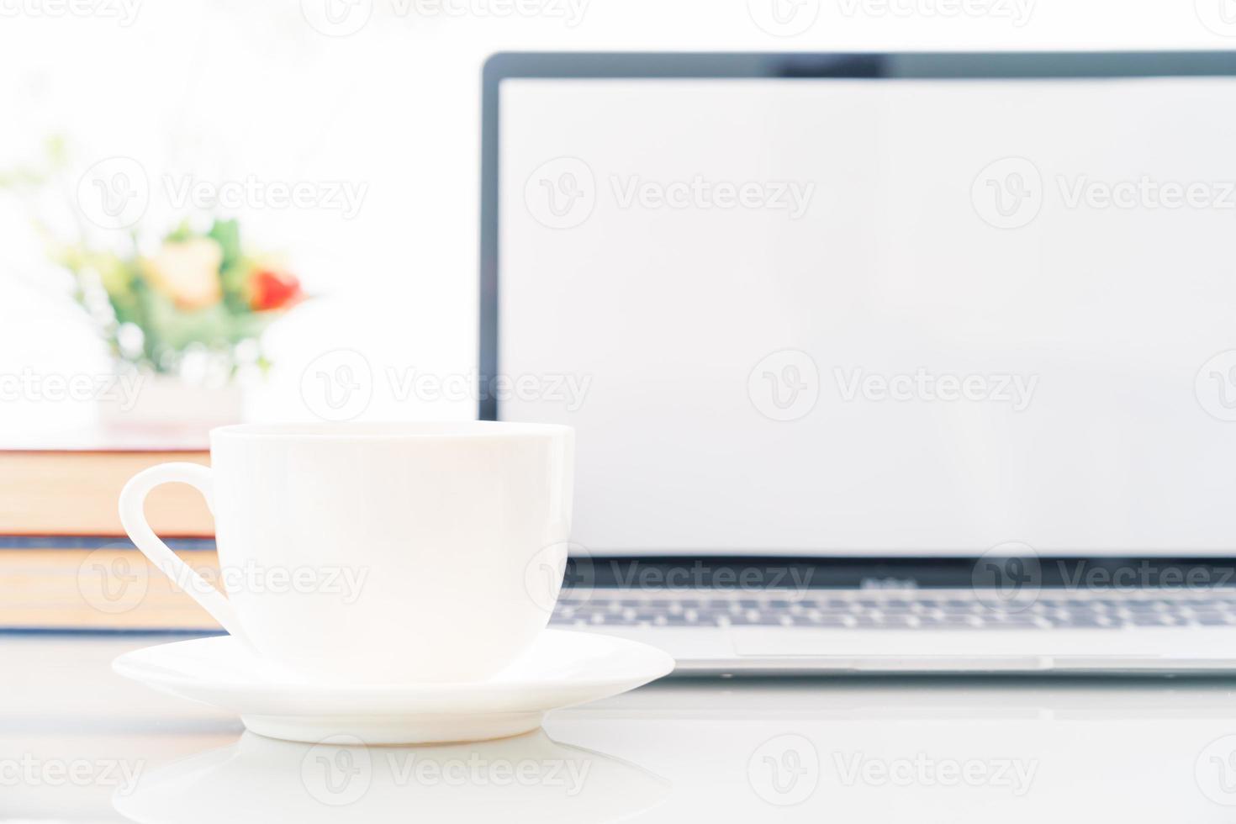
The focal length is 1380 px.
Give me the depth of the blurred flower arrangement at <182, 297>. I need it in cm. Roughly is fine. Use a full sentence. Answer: From the lens, the blurred flower arrangement at <182, 297> is about 63 centimetres away.
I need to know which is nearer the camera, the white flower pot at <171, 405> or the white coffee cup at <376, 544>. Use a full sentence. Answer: Measured from the camera, the closer of the white flower pot at <171, 405> and the white coffee cup at <376, 544> is the white coffee cup.
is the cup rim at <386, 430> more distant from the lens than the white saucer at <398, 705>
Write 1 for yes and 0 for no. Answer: 1
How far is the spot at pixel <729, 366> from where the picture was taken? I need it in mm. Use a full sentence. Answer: The z-distance from the camera to the spot at pixel <729, 366> is 599 millimetres.
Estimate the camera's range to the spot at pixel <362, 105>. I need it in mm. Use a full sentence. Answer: The spot at pixel <362, 105> has a depth from the camera of 768 millimetres.
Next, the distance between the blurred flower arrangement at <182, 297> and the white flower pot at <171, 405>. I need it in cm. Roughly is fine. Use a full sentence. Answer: The blurred flower arrangement at <182, 297> and the white flower pot at <171, 405> are 6 centimetres apart.
